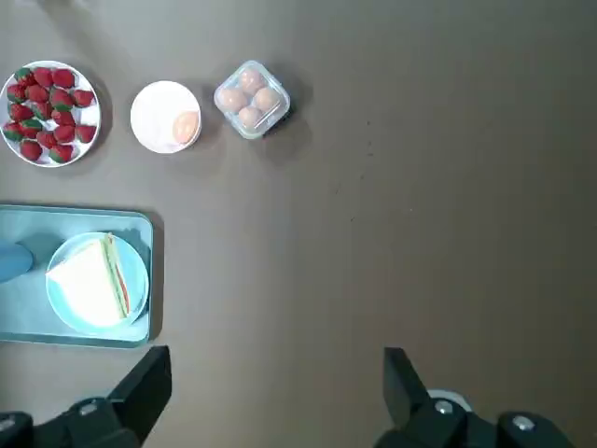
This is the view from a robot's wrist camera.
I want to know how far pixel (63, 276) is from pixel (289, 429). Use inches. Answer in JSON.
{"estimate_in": 18.8}

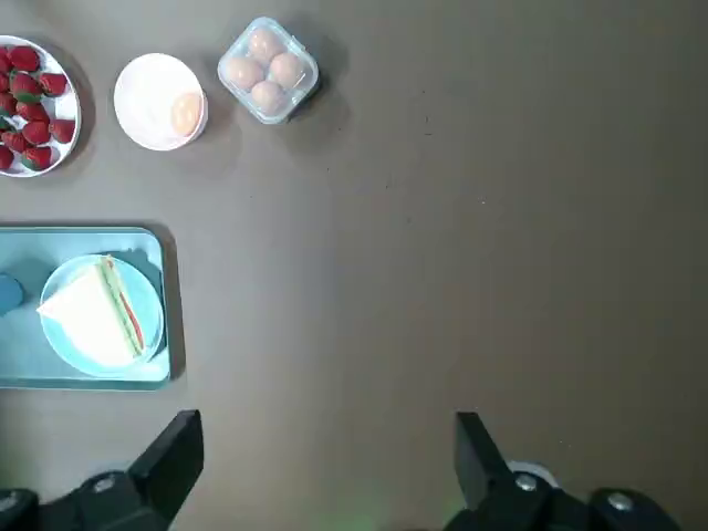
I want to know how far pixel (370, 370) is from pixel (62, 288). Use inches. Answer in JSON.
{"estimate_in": 18.4}

